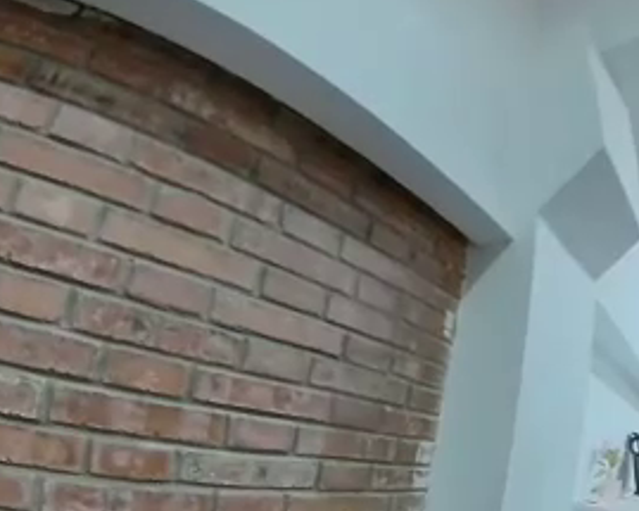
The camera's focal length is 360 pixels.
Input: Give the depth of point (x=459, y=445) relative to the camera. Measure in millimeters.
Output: About 646 millimeters.
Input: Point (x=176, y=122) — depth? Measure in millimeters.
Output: About 572 millimeters.
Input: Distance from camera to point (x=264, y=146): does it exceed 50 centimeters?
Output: Yes.
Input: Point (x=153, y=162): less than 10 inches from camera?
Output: No.
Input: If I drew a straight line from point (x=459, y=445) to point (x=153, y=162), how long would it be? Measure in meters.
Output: About 0.767 meters.
